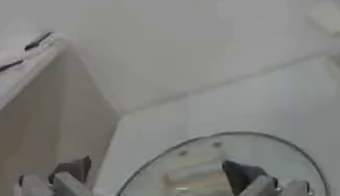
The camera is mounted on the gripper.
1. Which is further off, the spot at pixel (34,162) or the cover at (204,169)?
The spot at pixel (34,162) is farther.
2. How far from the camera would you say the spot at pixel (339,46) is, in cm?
69.0 cm, roughly.
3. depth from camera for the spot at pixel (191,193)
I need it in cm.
Approximately 43.7 cm.
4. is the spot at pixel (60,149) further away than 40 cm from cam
yes
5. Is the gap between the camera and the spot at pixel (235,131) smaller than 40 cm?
no
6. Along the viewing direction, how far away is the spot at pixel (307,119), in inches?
That's 21.1 in.
